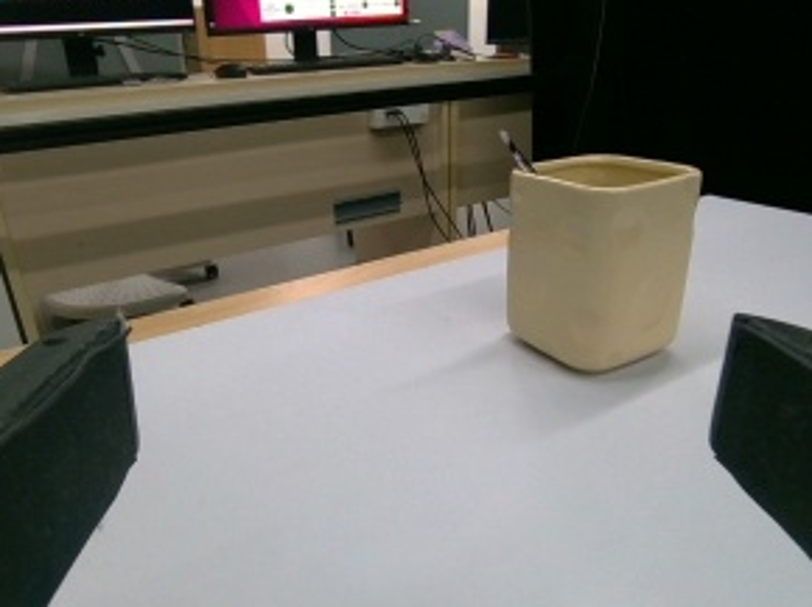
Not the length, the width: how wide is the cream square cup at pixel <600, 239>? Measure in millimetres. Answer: approximately 98 millimetres
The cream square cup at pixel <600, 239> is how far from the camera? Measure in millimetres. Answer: approximately 311 millimetres
